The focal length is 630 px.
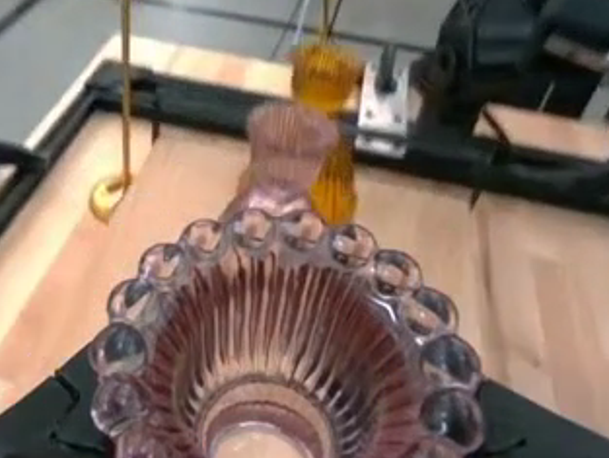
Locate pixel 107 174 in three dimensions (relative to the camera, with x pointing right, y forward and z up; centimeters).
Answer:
(-18.8, 58.3, 5.2)

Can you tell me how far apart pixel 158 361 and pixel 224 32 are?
9.381 feet

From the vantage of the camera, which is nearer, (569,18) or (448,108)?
(569,18)

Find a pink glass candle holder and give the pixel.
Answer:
(285, 375)

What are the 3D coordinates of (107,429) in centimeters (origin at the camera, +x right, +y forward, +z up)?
(-2.0, 6.1, -2.0)

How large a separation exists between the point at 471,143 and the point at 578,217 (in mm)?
123

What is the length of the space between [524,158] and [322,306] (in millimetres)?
629

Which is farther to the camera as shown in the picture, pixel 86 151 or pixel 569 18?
pixel 86 151

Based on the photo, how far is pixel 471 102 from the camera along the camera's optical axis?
2.036ft

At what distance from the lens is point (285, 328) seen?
0.087 meters

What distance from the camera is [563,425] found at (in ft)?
0.229

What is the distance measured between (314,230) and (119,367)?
3.2 centimetres

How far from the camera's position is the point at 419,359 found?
0.079 m

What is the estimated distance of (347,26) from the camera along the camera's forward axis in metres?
2.998

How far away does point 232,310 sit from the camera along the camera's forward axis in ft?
0.278

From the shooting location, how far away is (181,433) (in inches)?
2.74

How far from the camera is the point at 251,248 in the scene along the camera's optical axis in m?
0.085

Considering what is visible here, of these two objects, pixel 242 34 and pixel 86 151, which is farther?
pixel 242 34
